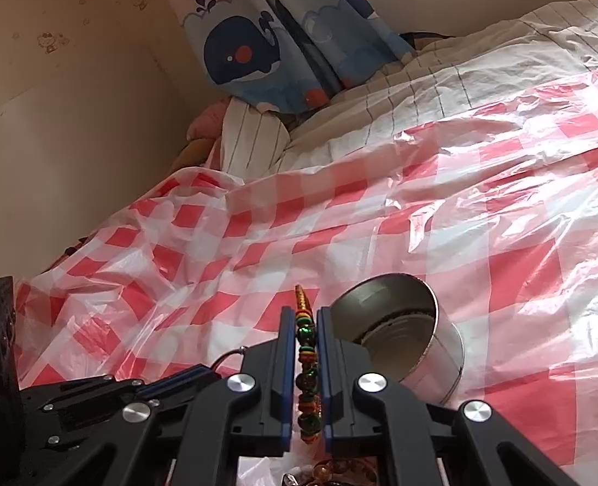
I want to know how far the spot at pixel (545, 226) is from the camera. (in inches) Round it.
About 8 inches
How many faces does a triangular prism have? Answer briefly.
Five faces
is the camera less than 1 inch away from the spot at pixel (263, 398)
No
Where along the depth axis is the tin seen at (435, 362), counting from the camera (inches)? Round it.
About 6 inches
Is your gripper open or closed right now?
Nearly closed
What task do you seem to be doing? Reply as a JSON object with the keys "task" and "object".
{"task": "moving beaded jewellery, perhaps into or out of the metal tin", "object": "string of colourful beads"}
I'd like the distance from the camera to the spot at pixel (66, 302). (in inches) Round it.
About 16 inches
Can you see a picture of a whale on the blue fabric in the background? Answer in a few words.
Yes, a dark blue whale
